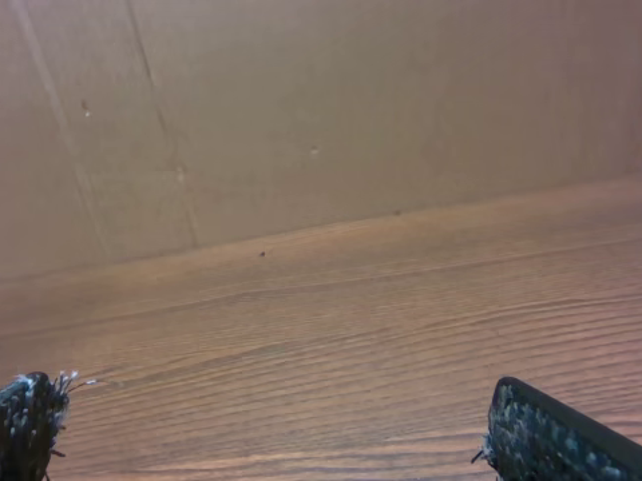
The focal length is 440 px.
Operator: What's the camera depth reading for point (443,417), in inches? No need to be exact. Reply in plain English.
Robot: The picture puts point (443,417) at a depth of 12 in.
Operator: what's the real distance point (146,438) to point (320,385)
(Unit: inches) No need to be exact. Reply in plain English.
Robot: The Euclidean distance from point (146,438) to point (320,385) measures 6 in.
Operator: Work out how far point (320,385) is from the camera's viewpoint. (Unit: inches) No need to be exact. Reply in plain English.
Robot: In camera coordinates, point (320,385) has a depth of 14 in.
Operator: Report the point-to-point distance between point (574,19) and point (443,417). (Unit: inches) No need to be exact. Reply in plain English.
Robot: The segment joining point (574,19) and point (443,417) has a length of 20 in.
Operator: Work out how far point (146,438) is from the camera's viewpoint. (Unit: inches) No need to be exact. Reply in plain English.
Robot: Point (146,438) has a depth from the camera of 13 in.
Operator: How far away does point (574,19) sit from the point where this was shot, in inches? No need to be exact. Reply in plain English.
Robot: Point (574,19) sits 22 in from the camera.
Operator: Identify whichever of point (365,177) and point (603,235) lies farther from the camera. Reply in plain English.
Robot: In this photo, of point (365,177) and point (603,235), the more distant one is point (365,177).
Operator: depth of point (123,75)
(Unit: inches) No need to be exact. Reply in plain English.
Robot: Point (123,75) sits 21 in from the camera.
